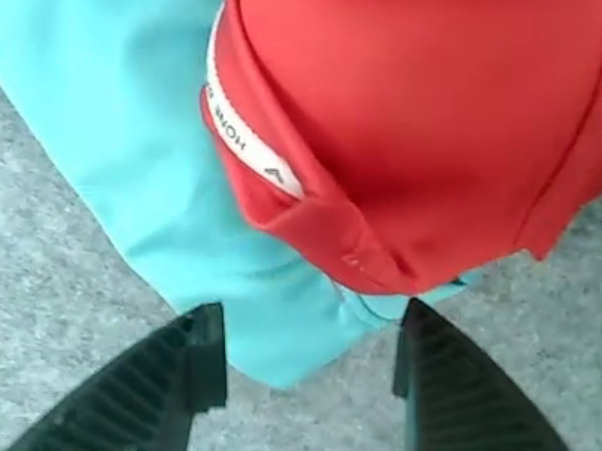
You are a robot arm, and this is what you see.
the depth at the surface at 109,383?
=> 0.104 m.
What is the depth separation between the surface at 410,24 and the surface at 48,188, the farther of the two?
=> 0.086 m.
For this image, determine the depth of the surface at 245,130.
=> 0.152 m.
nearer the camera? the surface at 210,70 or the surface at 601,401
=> The surface at 210,70.
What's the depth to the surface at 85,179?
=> 0.186 m.
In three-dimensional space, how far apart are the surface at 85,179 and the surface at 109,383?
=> 0.095 m.
